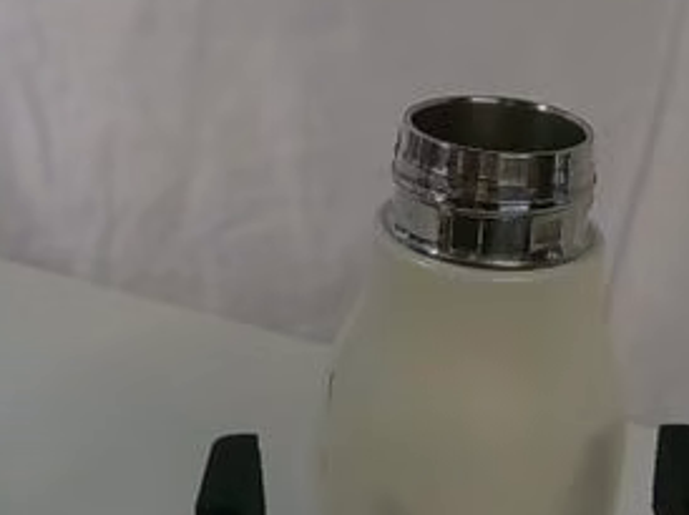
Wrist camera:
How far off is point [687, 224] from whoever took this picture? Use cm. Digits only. 50.6
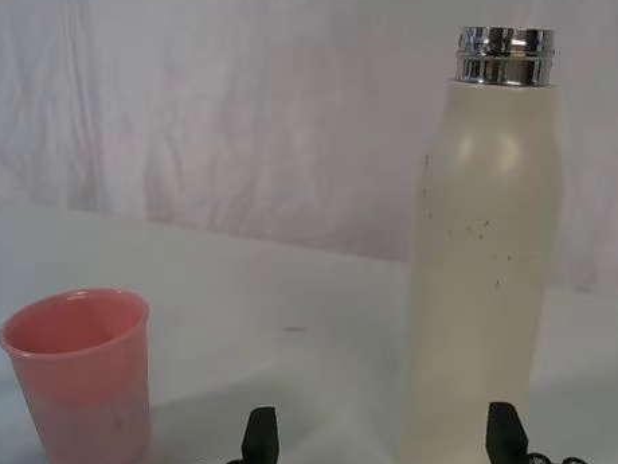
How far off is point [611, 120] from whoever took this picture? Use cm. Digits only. 47.9
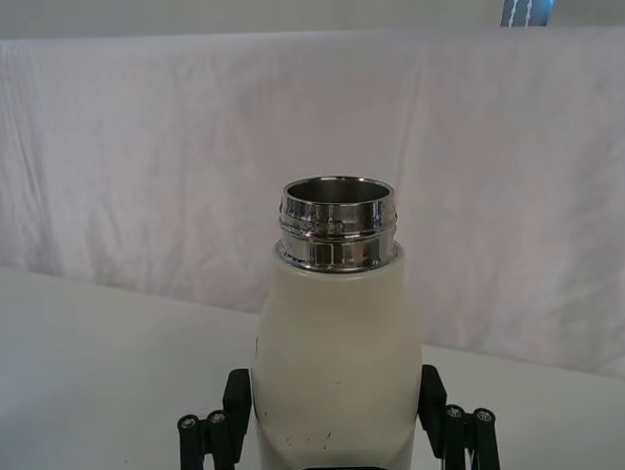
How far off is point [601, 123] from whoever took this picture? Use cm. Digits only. 37.7
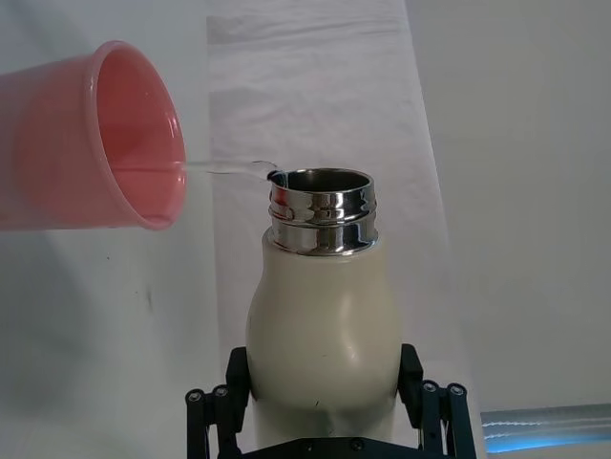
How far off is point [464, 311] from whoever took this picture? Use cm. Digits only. 73.6
